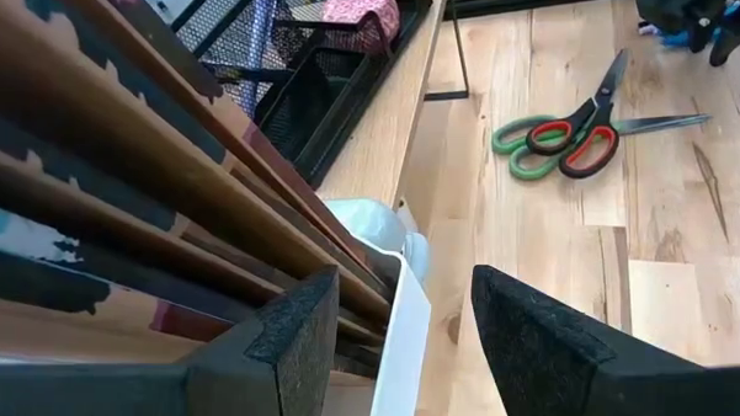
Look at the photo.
Along the camera's viewing axis, pixel x=578, y=154 is 0.373 m out.
Along the camera's viewing axis, pixel x=626, y=132 is 0.390 m out.
Along the camera's viewing axis, pixel x=386, y=148 is 0.285 m out.
Along the camera's viewing axis, pixel x=500, y=176 is 0.412 m out.
Along the camera's viewing axis, pixel x=43, y=238 is 0.059 m out.
Along the camera's viewing axis, pixel x=723, y=185 is 0.337 m out.
The camera is separated from pixel x=24, y=171 by 0.052 m.
Between pixel x=43, y=238 and pixel x=578, y=154, the distance is 0.402 m.
